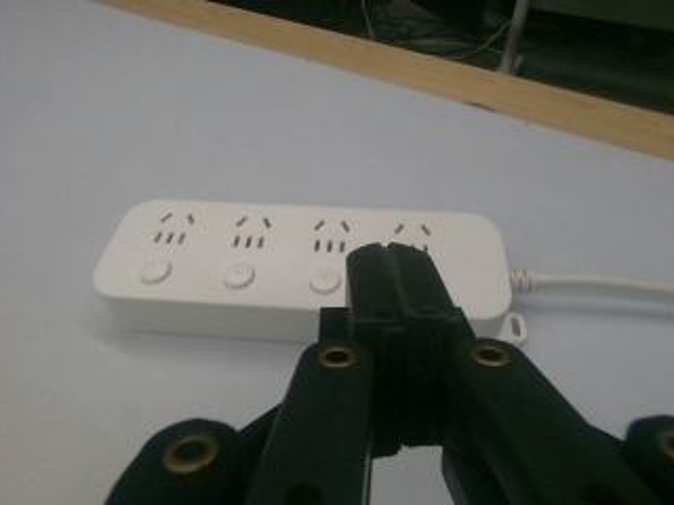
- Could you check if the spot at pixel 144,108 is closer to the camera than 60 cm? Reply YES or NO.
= YES
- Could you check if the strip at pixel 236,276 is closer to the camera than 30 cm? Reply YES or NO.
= YES
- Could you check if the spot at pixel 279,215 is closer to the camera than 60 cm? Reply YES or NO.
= YES
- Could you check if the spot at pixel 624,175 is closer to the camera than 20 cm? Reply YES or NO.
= NO
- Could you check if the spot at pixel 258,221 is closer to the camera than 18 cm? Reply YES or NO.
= NO
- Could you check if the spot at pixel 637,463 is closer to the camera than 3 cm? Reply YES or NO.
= NO
